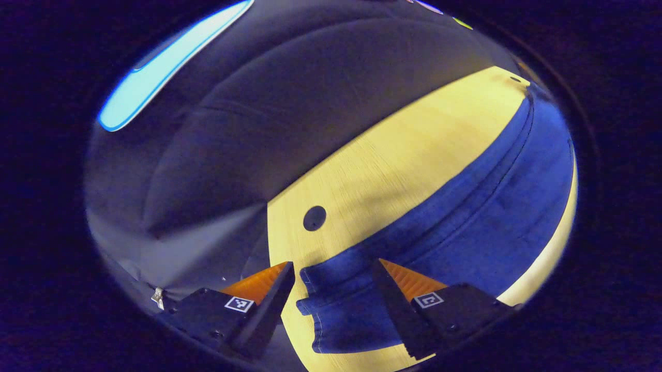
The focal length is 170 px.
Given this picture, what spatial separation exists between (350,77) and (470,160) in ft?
0.917

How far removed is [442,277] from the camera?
164 mm

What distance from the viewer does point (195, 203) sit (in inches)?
11.74

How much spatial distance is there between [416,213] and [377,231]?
7.6 centimetres

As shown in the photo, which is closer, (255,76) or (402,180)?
(255,76)

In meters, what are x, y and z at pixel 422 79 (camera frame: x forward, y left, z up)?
(0.232, -0.194, 0.263)

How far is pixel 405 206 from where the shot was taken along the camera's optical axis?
271 mm

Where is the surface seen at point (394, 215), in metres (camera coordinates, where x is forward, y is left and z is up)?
(0.274, -0.113, -0.054)

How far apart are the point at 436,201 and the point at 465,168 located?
0.098 meters

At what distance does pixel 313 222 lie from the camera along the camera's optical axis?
0.362m

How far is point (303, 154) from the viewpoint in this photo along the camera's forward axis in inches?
12.92

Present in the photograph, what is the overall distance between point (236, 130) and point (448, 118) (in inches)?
17.58

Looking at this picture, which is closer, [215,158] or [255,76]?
[255,76]

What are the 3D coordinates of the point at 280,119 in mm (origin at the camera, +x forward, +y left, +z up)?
(238, 82, 129)

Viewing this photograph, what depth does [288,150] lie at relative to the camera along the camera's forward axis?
0.993ft

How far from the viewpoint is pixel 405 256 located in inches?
8.55

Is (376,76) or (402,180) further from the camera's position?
(402,180)

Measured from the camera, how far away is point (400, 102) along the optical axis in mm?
285

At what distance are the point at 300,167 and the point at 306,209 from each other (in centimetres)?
11.5

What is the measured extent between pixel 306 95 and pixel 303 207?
28.4 centimetres

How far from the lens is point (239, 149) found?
10.01 inches
